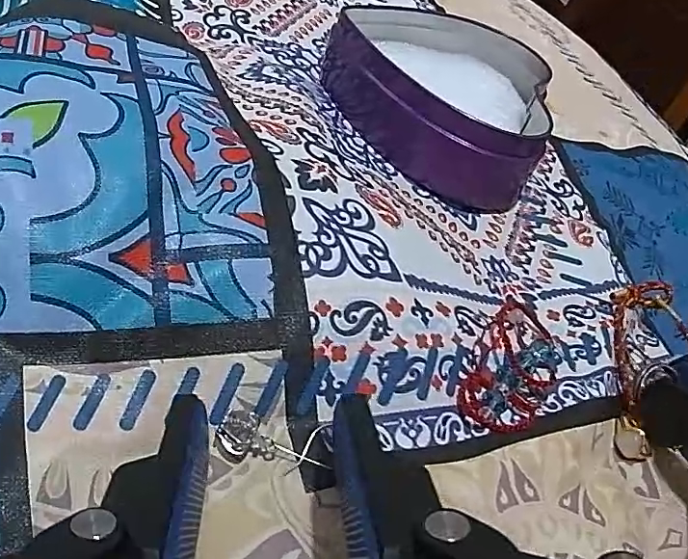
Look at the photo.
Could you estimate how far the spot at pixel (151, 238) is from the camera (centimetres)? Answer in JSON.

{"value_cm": 13.1}

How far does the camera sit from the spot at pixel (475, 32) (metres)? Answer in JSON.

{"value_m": 0.261}

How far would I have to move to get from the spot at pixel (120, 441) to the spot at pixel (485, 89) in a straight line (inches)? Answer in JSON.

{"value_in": 7.9}

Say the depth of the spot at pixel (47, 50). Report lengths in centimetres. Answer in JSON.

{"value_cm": 14.8}

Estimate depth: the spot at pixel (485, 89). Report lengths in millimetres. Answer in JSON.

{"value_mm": 239}

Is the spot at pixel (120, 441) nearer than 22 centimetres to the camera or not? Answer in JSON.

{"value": true}

